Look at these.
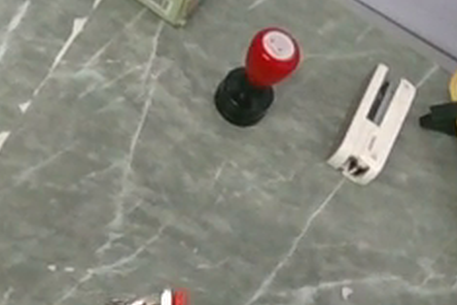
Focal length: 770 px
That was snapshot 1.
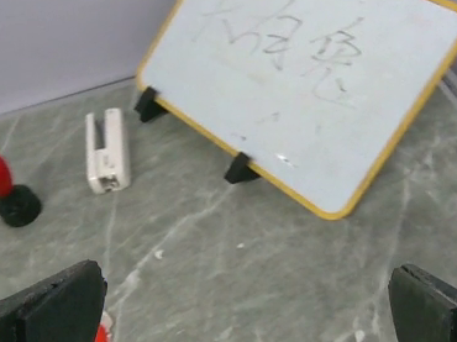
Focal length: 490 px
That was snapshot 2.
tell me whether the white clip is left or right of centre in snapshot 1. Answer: right
